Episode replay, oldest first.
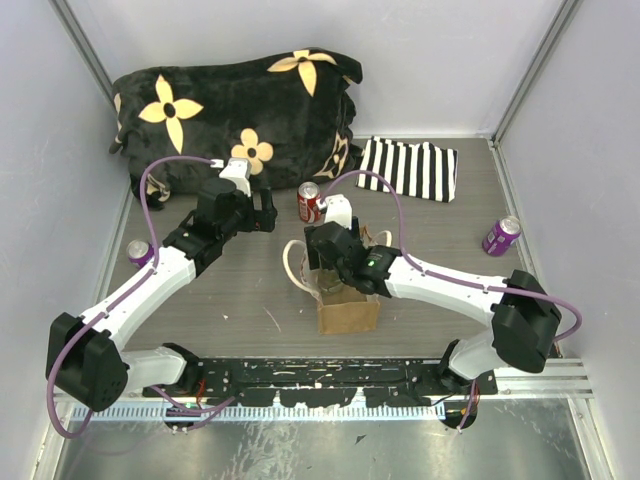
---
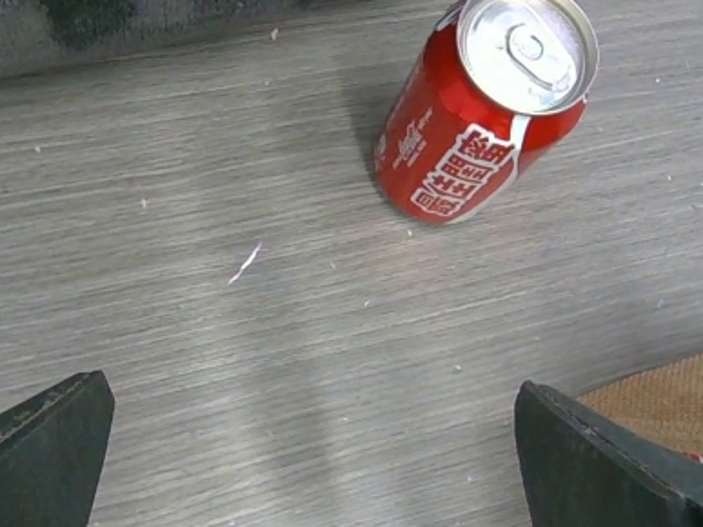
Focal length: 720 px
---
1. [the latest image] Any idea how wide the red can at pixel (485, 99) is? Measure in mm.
58 millimetres
